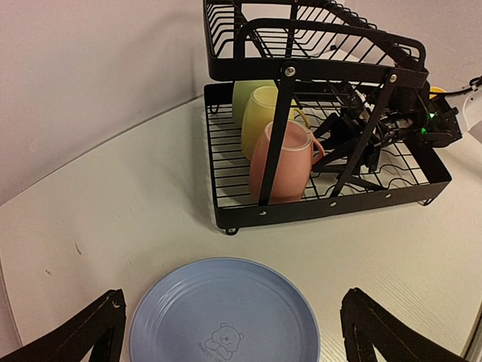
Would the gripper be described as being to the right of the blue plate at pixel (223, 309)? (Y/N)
Y.
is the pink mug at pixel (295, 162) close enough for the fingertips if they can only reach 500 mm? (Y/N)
Y.
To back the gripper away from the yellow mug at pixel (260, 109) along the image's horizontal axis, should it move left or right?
Left.
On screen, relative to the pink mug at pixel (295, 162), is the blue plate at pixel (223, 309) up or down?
Down.
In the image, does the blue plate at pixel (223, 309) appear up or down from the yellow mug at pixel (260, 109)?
Down.
